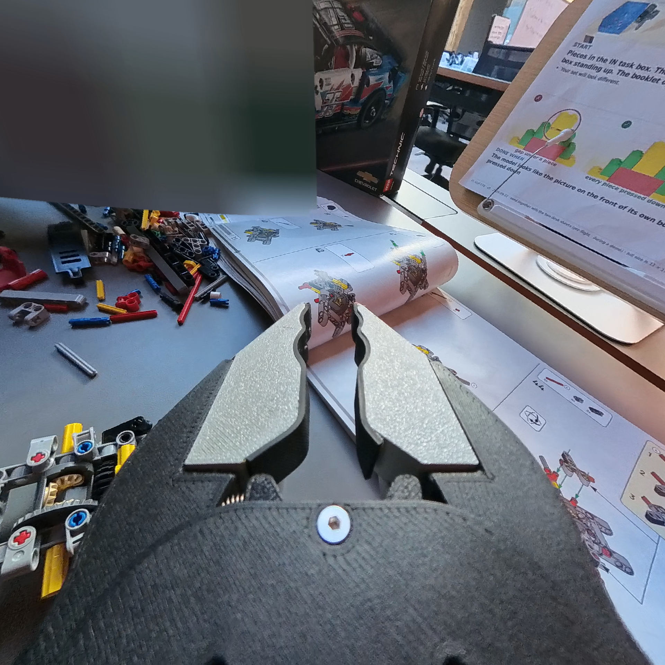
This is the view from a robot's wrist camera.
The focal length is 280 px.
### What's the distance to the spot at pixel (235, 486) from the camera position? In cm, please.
6.1cm

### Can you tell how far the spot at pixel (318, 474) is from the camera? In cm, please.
16.5cm

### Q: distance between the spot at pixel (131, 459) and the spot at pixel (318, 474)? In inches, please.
4.8in

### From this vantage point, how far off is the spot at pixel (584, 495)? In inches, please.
6.9in

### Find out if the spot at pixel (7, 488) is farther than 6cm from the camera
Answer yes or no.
yes

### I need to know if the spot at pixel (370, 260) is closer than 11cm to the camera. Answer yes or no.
no

